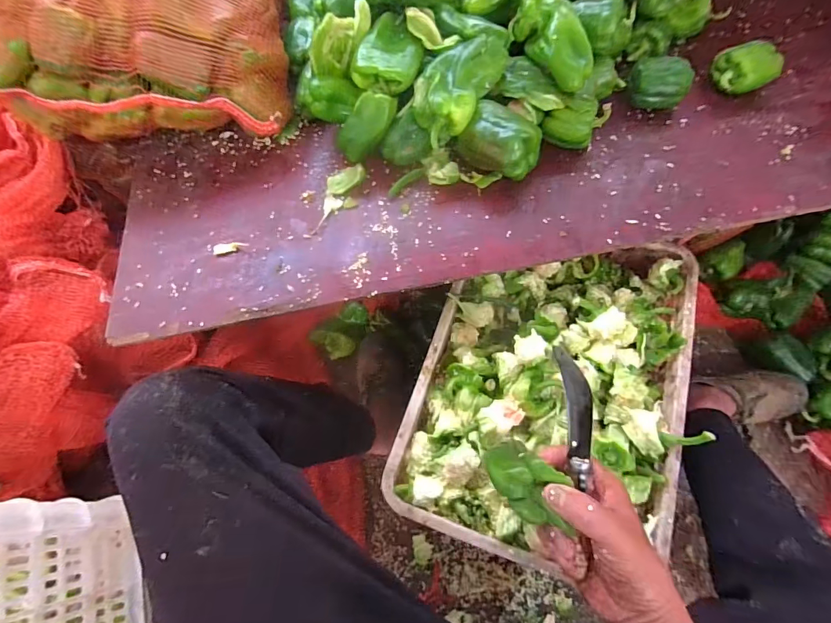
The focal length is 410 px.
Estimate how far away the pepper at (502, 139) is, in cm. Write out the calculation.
Edge pixels: (469, 123), (536, 166)
Actual size ≈ 12.2 cm
Apparent size = sqrt((536 - 469)^2 + (166 - 123)^2) = 80 px
Distance from the camera = focal length * actual size / apparent size = 410 * 12.2 / 80 = 62.5 cm
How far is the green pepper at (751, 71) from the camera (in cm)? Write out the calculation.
Edge pixels: (710, 79), (783, 56)
Actual size ≈ 12.7 cm
Apparent size = sqrt((783 - 710)^2 + (79 - 56)^2) = 77 px
Distance from the camera = focal length * actual size / apparent size = 410 * 12.7 / 77 = 67.6 cm
